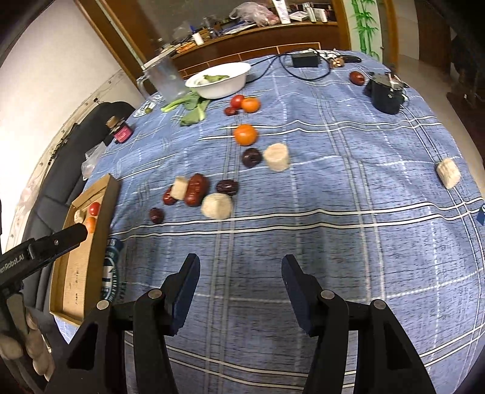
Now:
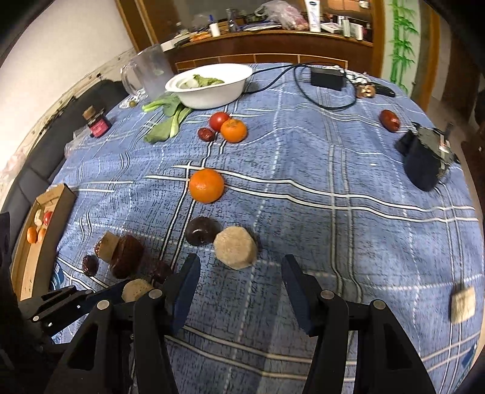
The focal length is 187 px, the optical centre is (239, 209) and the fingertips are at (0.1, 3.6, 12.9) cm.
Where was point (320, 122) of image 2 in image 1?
[307, 89]
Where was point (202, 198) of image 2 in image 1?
[246, 141]
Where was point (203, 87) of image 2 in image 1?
[216, 82]
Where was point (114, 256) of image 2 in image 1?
[187, 193]
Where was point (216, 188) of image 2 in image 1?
[253, 134]
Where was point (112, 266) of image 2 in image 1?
[185, 201]
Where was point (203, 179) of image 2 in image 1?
[243, 129]
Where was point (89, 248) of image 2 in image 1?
[151, 206]
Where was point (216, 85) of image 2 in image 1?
[226, 78]
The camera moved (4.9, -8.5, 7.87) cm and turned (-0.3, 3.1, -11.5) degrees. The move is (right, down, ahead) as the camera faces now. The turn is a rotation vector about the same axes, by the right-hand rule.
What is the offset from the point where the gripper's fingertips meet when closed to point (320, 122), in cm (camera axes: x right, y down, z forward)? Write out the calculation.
Match in image 1: (307, 89)
Lens distortion: too large to triangulate
Depth by eye ~ 20.5 cm
Right of the camera ~ 10.5 cm
Down from the camera ~ -11.1 cm
From the fingertips = (right, down, depth) - fingertips = (10.5, -11.1, 20.5) - (0.1, 3.6, 12.9) = (10.4, -14.7, 7.6) cm
Between the fingers? no
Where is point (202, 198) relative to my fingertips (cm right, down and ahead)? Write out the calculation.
Match in image 1: (246, 141)
Lens distortion: too large to triangulate
Depth by eye ~ 17.2 cm
Right of the camera = (x - centre x) * depth / focal length = (202 - 239) * 17.2 / 187 = -3.4 cm
Down from the camera = (y - centre y) * depth / focal length = (198 - 209) * 17.2 / 187 = -1.0 cm
From the fingertips = (right, down, depth) - fingertips = (-3.4, -1.0, 17.2) - (0.1, 3.6, 12.9) = (-3.5, -4.6, 4.3) cm
Between the fingers? no
